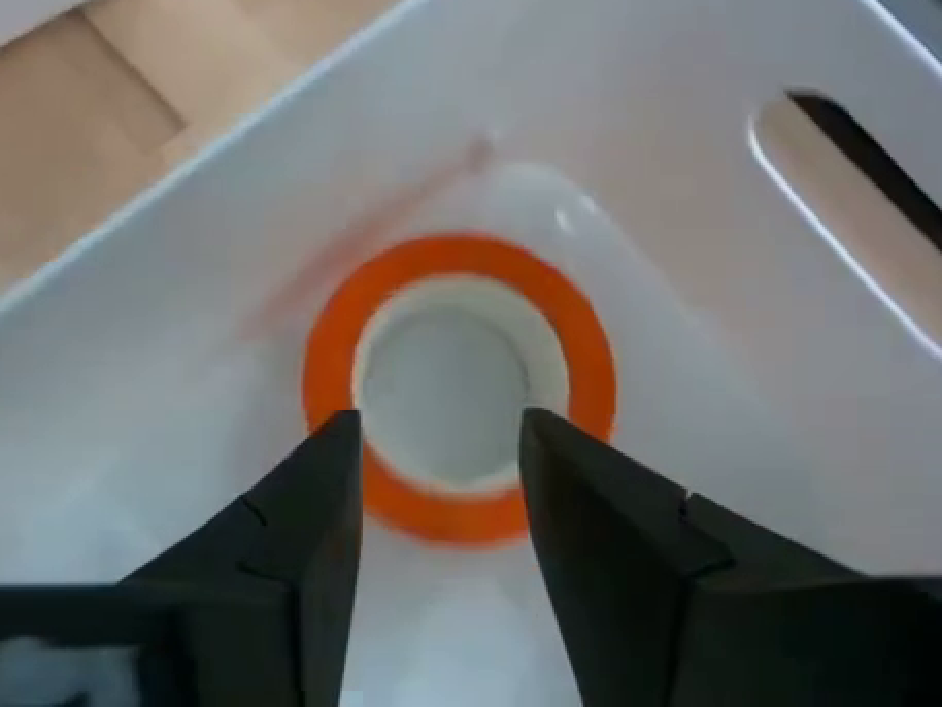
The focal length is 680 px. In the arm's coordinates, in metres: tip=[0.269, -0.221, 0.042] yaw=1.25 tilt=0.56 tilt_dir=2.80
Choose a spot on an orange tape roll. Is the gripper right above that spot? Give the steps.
Orange tape roll: pixel (456, 388)
Where the gripper would land: (440, 455)
Gap right in the picture ≈ 0.004 m
Gap up in the picture ≈ 0.014 m
Picture right, in the arm's axes = (cos(yaw), sin(yaw)) = (cos(1.25), sin(1.25)) = (0.315, 0.949)
Picture up, in the arm's axes = (-sin(yaw), cos(yaw)) = (-0.949, 0.315)
Move = gap right × picture right + gap up × picture up = 0.004 × (0.315, 0.949) + 0.014 × (-0.949, 0.315) = (-0.012, 0.008) m
New position = tip + move = (0.269, -0.221) + (-0.012, 0.008) = (0.257, -0.213) m
Length of the move = √((-0.012)² + 0.008²) = 0.014 m
Lined up (within 0.02 m)? 0.014 < 0.02, so yes
